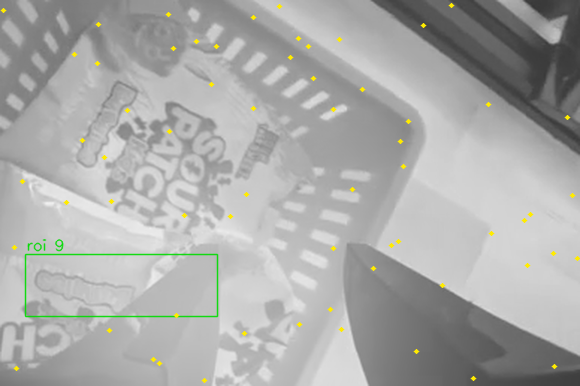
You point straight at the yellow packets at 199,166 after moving 2.5 cm left and 1.0 cm up.
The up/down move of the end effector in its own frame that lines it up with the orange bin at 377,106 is 3.0 cm up.
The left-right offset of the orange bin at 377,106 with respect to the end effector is 2.4 cm right.
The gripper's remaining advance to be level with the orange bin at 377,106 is 3.6 cm.
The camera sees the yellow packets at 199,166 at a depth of 14.5 cm.
